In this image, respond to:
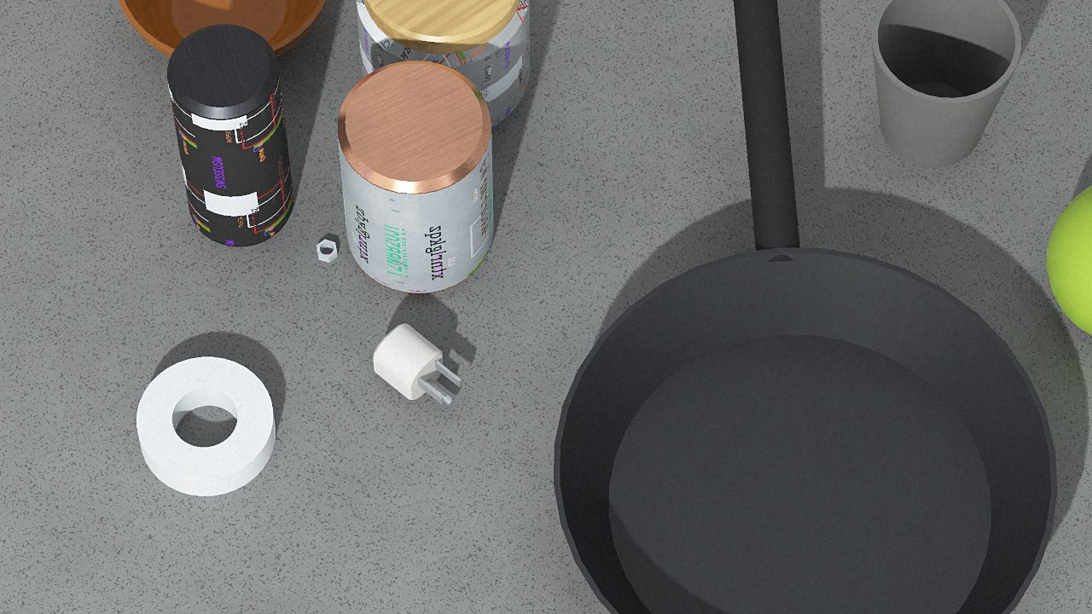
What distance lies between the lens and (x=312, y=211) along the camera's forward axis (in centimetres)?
192.2

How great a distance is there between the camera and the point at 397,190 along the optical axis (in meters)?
1.805

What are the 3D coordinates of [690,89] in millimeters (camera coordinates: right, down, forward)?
(75, -112, 1956)

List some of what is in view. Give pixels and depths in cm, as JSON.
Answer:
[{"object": "plug", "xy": [412, 365], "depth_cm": 184.7}]

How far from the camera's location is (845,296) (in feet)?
6.135

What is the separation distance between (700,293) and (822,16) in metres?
0.197

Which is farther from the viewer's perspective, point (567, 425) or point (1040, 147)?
point (1040, 147)

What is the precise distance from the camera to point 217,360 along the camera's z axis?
186.1cm

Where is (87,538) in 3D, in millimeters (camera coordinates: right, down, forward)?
(-222, 112, 1837)

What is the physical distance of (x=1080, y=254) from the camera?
183.7 cm

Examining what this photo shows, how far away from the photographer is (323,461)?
1.856 metres

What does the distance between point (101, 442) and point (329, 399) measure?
0.114 metres

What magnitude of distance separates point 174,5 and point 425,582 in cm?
35.2

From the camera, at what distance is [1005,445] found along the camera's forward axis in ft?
6.033

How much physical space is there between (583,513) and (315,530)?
13.3 centimetres

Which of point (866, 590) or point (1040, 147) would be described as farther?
point (1040, 147)

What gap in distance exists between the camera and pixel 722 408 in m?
1.866
